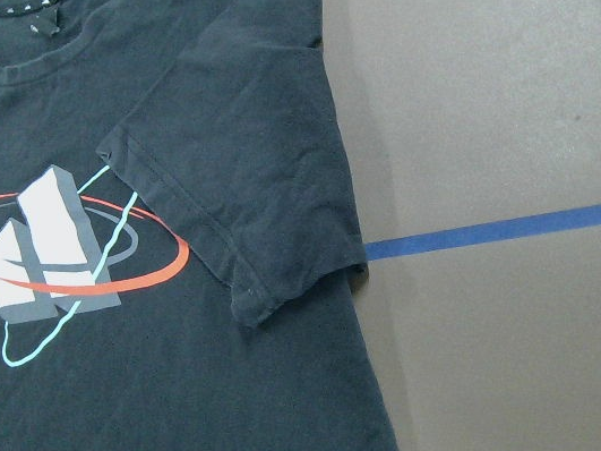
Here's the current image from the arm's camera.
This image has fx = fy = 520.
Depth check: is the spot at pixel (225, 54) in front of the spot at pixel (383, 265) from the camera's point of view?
no
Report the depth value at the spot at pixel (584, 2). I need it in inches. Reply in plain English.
It's roughly 11.1 inches from the lens.
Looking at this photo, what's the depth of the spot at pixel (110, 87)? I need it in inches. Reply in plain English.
It's roughly 15.4 inches from the lens.
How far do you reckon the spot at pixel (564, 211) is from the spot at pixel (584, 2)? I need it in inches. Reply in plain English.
That's roughly 4.6 inches.
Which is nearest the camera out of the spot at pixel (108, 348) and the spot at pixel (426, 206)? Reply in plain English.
The spot at pixel (426, 206), by the look of it.
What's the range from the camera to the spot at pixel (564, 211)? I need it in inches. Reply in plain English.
About 10.1 inches from the camera.
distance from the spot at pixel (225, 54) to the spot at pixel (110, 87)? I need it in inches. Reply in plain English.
That's roughly 4.0 inches.
